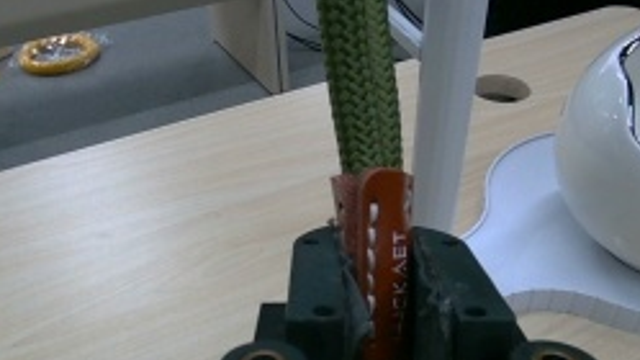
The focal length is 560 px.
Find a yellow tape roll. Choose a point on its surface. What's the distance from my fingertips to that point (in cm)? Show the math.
Where the fingertips would meet: pixel (379, 271), depth ≈ 11.4 cm
Yellow tape roll: pixel (57, 55), depth ≈ 202.1 cm
Forward = object depth - fingertip depth = 202.1 - 11.4 = 190.7 cm
Right of the fingertips ≈ -100.7 cm
Down from the fingertips ≈ -66.0 cm
Straight-line distance = sqrt(forward^2 + right^2 + down^2) = sqrt(190.7^2 + (-100.7)^2 + (-66.0)^2) = 225.5 cm
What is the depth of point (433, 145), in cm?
21.0
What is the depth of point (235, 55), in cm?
204.0
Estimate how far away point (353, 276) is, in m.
0.097
